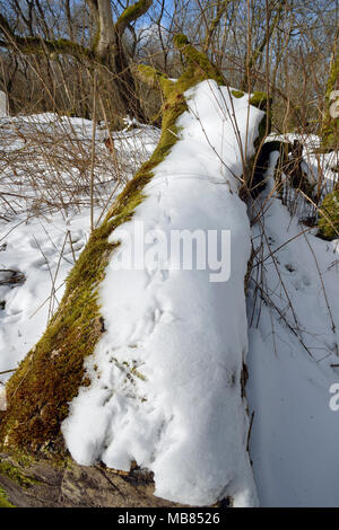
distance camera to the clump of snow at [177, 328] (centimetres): 97.8
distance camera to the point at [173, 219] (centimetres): 128.1
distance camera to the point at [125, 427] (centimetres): 86.8
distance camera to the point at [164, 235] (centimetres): 122.3
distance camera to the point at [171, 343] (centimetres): 95.3
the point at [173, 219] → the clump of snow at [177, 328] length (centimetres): 49.7
